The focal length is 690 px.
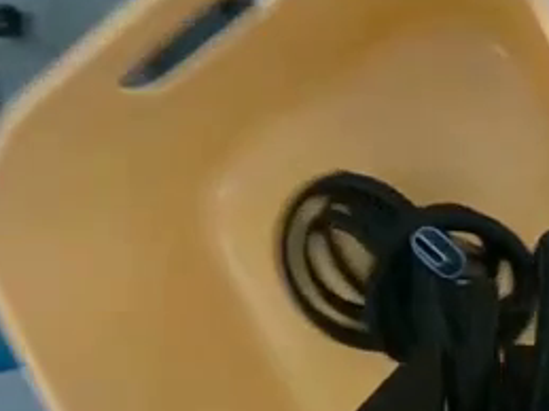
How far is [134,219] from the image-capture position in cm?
20.7

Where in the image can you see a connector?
(435, 248)

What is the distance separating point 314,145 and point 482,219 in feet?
0.218

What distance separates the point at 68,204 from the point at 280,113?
0.216ft

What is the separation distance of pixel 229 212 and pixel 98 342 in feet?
0.211

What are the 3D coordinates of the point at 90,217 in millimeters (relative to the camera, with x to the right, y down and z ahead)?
(-48, 4, 195)

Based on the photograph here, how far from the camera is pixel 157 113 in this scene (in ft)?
0.619

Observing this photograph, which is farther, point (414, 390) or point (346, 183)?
point (346, 183)

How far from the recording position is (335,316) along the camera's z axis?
19.8 cm

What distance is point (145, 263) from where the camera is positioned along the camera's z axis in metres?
0.206

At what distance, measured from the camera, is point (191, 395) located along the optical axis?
0.639ft

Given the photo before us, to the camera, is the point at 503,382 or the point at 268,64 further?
the point at 268,64

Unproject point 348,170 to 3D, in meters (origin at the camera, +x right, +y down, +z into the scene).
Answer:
(0.023, -0.011, 0.214)

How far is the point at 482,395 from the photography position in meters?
0.086

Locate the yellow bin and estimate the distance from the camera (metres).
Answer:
(147, 189), 0.209 metres

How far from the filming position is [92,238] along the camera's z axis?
0.195m

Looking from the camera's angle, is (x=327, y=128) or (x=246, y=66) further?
(x=327, y=128)

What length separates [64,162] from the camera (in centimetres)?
18.5

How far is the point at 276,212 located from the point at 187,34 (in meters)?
0.067
